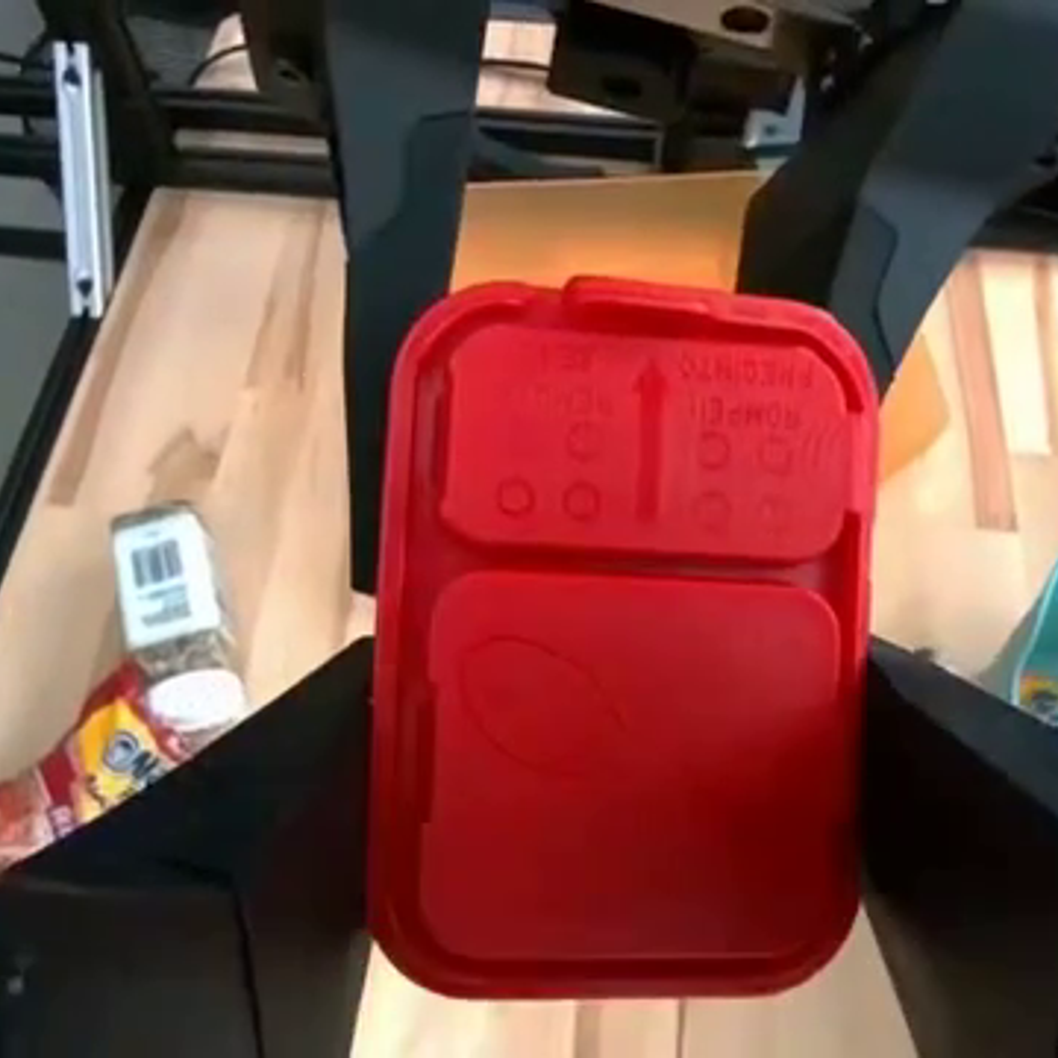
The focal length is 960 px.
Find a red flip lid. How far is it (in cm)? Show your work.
Location: (633, 436)
Endpoints: (607, 995), (637, 284)
Span in the image = √((637 - 607)² + (995 - 284)²) = 712 px
Physical span ≈ 6.4 cm
Distance = focal length · physical span / span in the image = 960 · 6.4 / 712 = 8.6 cm
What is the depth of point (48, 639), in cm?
48.7
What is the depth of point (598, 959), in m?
0.09
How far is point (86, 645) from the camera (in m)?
0.49
